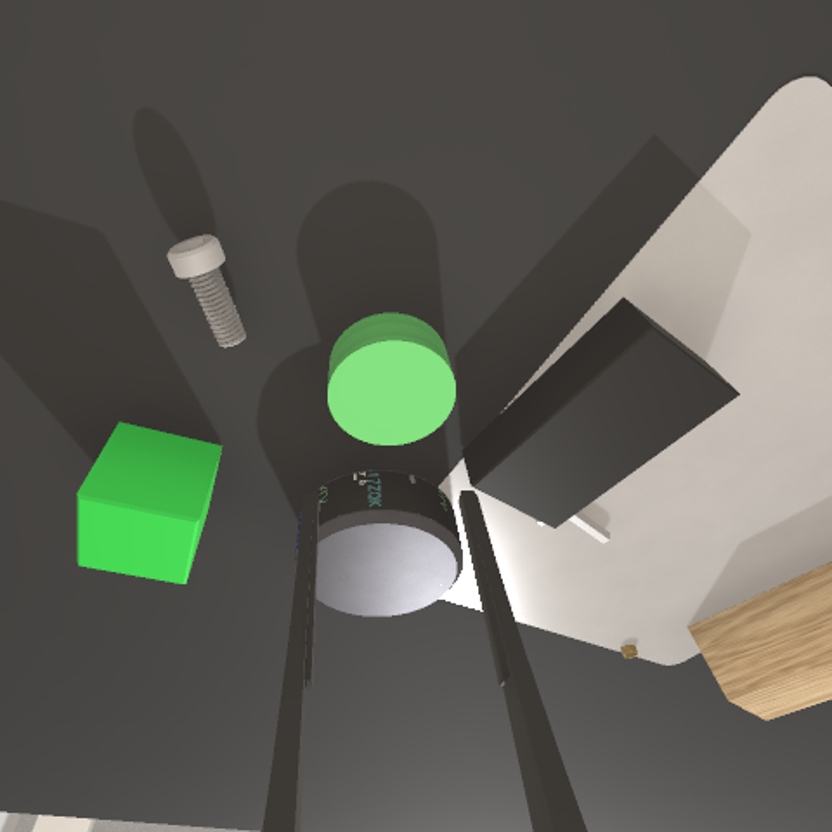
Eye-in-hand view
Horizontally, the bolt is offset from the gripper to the left.
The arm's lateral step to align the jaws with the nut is 19.0cm to the right.
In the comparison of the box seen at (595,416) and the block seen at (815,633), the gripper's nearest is the box.
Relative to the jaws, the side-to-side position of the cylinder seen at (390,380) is 0.8cm to the right.
